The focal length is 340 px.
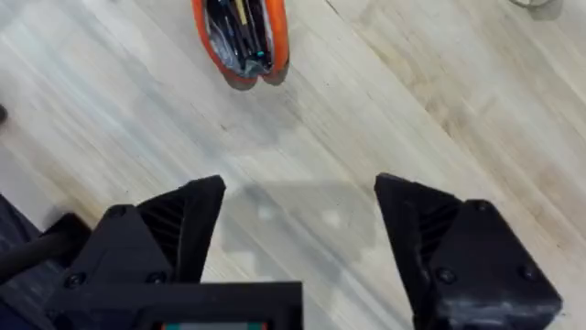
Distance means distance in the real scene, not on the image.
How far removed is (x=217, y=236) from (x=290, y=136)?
6.10 inches

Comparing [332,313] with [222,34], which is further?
[332,313]

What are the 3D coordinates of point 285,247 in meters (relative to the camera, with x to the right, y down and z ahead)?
(-0.015, 0.110, 0.426)

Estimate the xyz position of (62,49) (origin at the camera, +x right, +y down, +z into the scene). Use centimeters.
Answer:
(-27.8, -13.2, 39.7)

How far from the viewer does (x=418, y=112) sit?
44.7cm

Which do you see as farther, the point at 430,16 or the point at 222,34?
the point at 430,16

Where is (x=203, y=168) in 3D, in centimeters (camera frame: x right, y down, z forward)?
(-11.5, 1.0, 41.5)

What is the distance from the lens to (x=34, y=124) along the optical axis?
0.39 meters

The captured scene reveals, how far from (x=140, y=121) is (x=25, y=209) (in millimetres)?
165

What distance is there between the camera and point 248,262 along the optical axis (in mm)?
421

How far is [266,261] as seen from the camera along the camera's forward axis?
1.390 feet

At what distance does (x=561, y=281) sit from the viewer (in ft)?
1.54

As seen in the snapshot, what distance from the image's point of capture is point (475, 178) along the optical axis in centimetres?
45.6

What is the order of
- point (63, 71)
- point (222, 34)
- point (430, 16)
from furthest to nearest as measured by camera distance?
point (430, 16) → point (63, 71) → point (222, 34)

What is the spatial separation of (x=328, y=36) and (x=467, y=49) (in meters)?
0.19

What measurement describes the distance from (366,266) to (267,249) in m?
0.13

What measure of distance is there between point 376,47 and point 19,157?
1.493ft

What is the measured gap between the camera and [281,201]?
16.76 inches

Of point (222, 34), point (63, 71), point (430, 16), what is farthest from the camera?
point (430, 16)

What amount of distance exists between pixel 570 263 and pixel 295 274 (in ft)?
1.28

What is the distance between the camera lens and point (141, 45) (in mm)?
407

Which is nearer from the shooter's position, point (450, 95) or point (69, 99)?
point (69, 99)

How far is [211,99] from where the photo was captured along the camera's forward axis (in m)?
0.42
